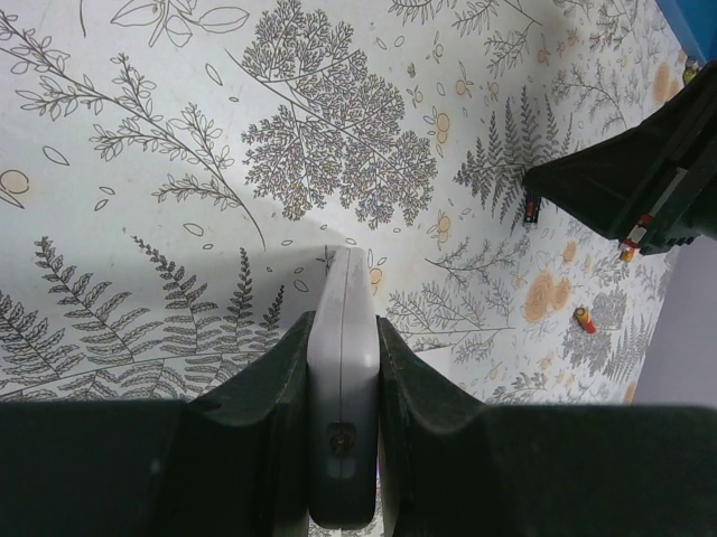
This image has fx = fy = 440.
point 491,286 observed depth: 321 mm
extra camera distance point 141,218 compared to the remote control at 342,408: 66 mm
far object point 247,293 vs point 166,58: Point 247,293
